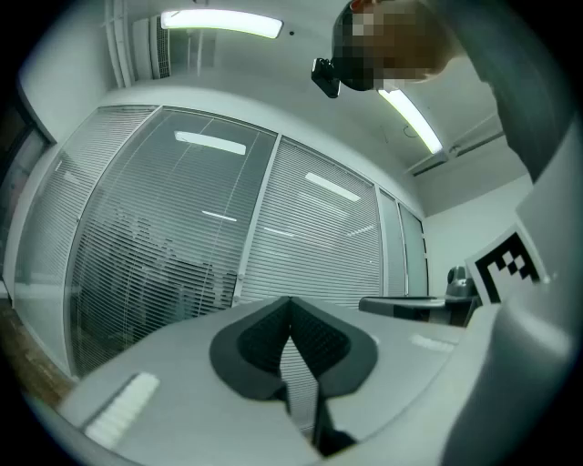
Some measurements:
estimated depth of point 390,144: 152.7 cm.
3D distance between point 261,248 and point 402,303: 59.2 cm.
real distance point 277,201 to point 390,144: 201.2 cm.
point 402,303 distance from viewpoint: 10.3 cm.
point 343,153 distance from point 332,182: 41.2 cm.
